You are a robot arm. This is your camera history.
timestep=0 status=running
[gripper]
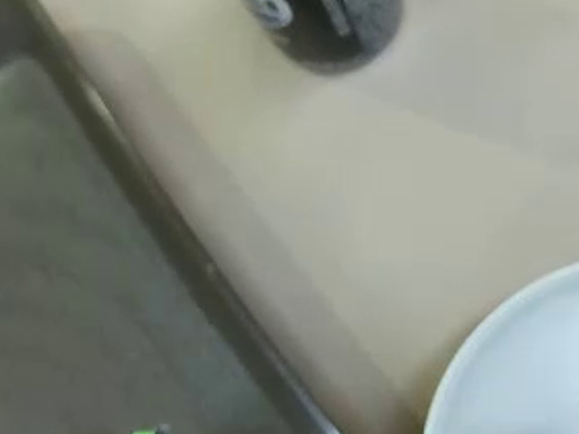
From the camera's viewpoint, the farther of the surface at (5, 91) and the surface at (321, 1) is the surface at (5, 91).
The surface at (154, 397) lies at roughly 10 in from the camera.
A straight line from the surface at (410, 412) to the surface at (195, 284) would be 3 in long.
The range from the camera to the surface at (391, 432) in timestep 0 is 9 in.
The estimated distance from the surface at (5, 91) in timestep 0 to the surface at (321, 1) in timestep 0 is 5 in.
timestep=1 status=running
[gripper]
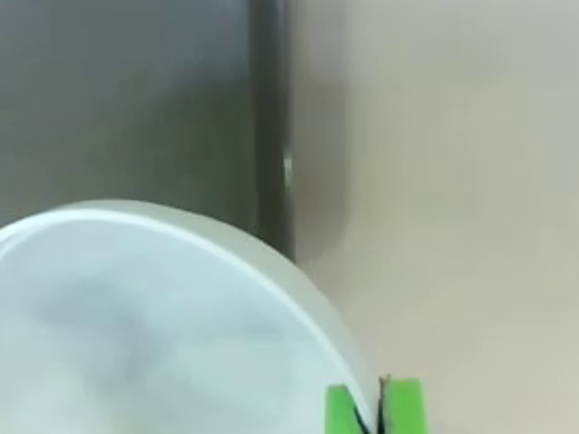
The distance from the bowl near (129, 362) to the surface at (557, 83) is 8 in.
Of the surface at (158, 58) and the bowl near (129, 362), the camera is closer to the bowl near (129, 362).
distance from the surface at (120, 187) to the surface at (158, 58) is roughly 2 in
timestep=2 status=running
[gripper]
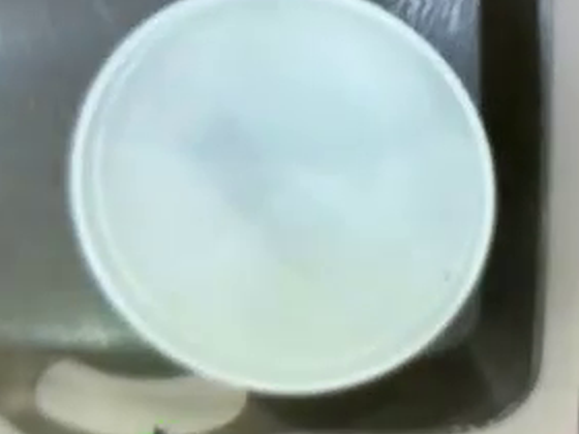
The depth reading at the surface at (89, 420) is 11 in.
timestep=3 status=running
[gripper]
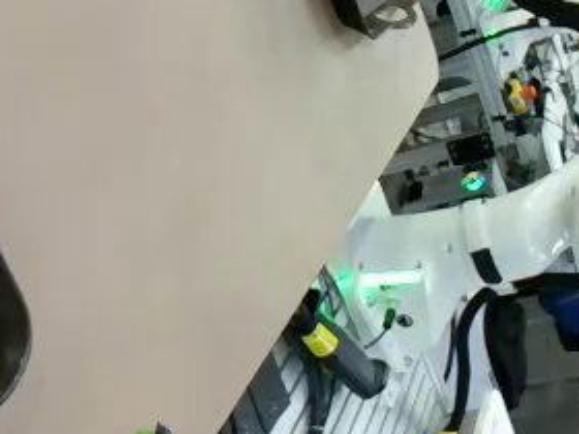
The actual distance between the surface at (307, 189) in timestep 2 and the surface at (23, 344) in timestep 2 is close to 5 in.
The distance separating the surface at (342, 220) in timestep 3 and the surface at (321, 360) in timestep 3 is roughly 9 in.
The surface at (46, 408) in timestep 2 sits 11 in from the camera.
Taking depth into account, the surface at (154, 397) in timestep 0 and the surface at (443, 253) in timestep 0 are 4 in apart.
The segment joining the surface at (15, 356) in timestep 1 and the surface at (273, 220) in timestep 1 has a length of 5 in.
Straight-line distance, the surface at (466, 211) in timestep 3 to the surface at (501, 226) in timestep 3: 2 in.
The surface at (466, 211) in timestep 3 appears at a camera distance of 36 in.
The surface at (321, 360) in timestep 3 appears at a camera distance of 31 in.
